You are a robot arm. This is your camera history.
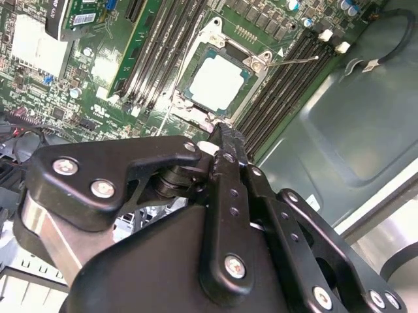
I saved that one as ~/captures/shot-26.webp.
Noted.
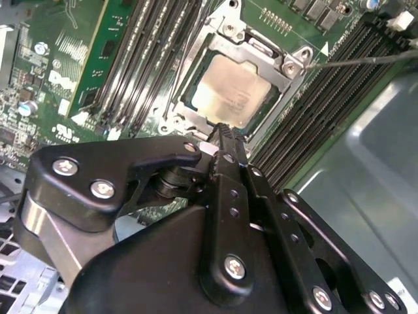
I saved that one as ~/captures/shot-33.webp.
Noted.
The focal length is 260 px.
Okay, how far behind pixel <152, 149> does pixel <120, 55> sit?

Roughly 6.5 centimeters.

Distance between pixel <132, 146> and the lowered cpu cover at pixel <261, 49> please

Best guess: 11.1 centimeters.

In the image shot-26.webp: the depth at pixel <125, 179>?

Approximately 7.7 centimeters.

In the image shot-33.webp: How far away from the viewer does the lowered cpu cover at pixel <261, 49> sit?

Its depth is about 16.1 centimeters.

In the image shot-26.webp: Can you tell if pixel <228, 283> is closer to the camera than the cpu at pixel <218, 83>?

yes

